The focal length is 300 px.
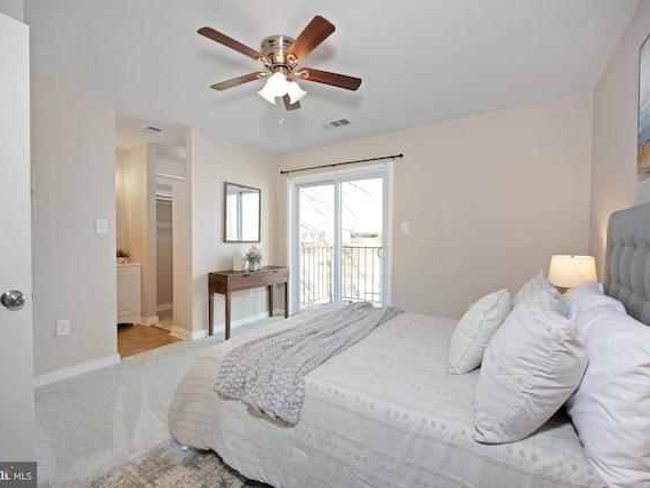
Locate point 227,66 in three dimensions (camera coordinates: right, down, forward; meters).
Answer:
(-0.73, -1.32, 2.23)

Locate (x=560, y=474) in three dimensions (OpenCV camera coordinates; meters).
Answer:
(0.67, 0.65, 0.85)

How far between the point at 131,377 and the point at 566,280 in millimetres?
3488

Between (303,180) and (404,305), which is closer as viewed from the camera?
(404,305)

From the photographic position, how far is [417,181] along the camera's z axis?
3476mm

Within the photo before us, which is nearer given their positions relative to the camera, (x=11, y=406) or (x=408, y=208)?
(x=11, y=406)

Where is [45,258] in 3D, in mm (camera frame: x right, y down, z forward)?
(-2264, 121, 2404)

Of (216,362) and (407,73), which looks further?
(407,73)

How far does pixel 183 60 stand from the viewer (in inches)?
84.6

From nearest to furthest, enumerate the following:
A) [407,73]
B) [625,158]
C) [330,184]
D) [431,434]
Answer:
[431,434]
[625,158]
[407,73]
[330,184]

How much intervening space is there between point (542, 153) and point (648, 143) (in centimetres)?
150

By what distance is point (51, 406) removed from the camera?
2.07 m

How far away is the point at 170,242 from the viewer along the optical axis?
5.05 m

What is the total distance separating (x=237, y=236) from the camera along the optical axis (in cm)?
402

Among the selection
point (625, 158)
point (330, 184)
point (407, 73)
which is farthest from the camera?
point (330, 184)

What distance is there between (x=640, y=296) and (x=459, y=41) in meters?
1.73

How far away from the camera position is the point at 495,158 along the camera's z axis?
3038 mm

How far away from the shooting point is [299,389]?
1.28 m

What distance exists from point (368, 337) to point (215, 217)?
104 inches

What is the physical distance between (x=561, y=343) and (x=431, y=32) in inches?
73.8

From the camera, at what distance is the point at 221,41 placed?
1.66 metres

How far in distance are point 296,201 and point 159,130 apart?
1.96 m

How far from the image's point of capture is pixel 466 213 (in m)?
3.19
